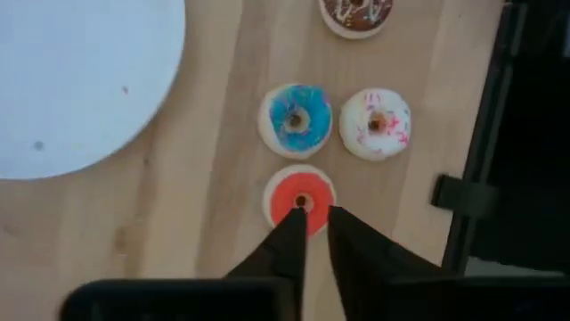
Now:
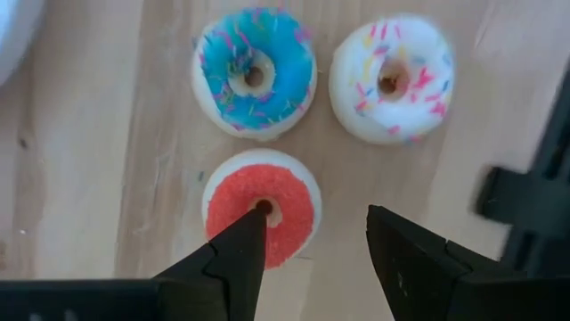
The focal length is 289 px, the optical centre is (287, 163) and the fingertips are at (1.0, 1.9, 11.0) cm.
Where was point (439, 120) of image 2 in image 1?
[405, 146]
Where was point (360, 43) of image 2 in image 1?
[357, 103]
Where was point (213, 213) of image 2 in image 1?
[273, 203]
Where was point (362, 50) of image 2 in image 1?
[359, 107]
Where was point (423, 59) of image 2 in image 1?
[393, 111]
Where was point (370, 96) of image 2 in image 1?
[364, 132]
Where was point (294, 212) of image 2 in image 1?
[321, 202]
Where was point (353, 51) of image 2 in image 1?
[353, 107]
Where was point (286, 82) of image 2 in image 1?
[317, 124]
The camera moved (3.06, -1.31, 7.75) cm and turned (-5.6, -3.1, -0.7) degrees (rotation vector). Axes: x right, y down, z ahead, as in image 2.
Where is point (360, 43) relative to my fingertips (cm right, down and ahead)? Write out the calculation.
In image 1: (357, 103)
Lens distortion: small
Without the rotation = (357, 103) rotated by (5.6, 3.1, 0.7) degrees = (377, 73)
Disparity in y = 73 − 43 = 30 px
Pixels from centre = 73 − 163 = -90 px
Depth = (focal length × move down − pixels from centre × move ahead) ÷ disparity = (289 × (-1.31) − (-90) × 7.75) ÷ 30 = (-378.59 − (-697.5)) ÷ 30 = 318.91 ÷ 30 = 10.6 cm
Right of the camera = (x − centre x) × depth ÷ focal length = (360 − 287) × 10.6 ÷ 289 = 2.7 cm
Down from the camera = (y − centre y) × depth ÷ focal length = (43 − 163) × 10.6 ÷ 289 = -4.4 cm
From the fingertips = (right, down, depth) − fingertips = (2.7, -4.4, 10.6) − (1.0, 1.9, 11.0) = (1.7, -6.3, -0.4) cm
Would the fingertips close on that exact spot? no
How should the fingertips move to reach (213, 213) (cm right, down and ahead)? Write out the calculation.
In image 1: (273, 203)
Lens distortion: small
Without the rotation = (273, 203) rotated by (5.6, 3.1, 0.7) degrees = (288, 174)
Disparity in x = 288 − 213 = 75 px
Pixels from centre = 288 − 287 = 1 px
Depth = (focal length × move right − pixels from centre × move ahead) ÷ disparity = (289 × 3.06 − 1 × 7.75) ÷ 75 = (884.34 − 7.75) ÷ 75 = 876.59 ÷ 75 = 11.7 cm
Right of the camera = (x − centre x) × depth ÷ focal length = (213 − 287) × 11.7 ÷ 289 = -3.0 cm
Down from the camera = (y − centre y) × depth ÷ focal length = (213 − 163) × 11.7 ÷ 289 = 2.0 cm
From the fingertips = (right, down, depth) − fingertips = (-3.0, 2.0, 11.7) − (1.0, 1.9, 11.0) = (-4.0, 0.1, 0.7) cm
Would the fingertips close on that exact spot? maybe
